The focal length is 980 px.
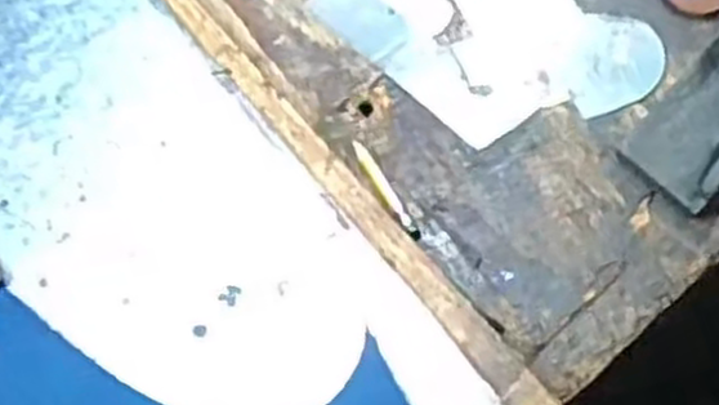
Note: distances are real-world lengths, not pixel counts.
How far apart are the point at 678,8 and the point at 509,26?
9.1 centimetres

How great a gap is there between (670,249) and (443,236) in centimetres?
11.5

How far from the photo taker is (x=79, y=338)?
493 mm

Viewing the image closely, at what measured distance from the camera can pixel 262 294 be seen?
480 mm

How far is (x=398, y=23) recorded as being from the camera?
53.9cm

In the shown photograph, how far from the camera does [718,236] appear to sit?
470mm

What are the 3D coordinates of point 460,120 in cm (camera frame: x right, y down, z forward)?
(5.4, -4.3, 51.3)

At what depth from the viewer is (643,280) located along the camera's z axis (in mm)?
471

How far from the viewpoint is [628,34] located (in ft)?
1.667

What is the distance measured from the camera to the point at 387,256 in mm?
468

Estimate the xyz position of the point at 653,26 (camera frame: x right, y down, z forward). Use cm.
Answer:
(15.7, -9.4, 50.7)

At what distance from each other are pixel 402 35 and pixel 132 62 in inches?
5.70

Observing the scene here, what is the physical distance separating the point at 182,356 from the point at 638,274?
8.88 inches

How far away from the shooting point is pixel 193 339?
1.575 ft

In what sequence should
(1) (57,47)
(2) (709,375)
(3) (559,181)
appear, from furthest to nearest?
1. (2) (709,375)
2. (1) (57,47)
3. (3) (559,181)

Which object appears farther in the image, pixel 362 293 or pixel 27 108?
pixel 27 108

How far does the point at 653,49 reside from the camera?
503 mm

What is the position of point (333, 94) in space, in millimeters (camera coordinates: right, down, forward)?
(-13, -58, 537)

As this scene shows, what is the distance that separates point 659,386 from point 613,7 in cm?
83.1

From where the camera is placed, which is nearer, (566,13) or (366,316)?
(366,316)

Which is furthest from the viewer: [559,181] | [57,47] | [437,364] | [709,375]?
[709,375]

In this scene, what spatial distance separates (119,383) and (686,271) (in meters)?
0.282
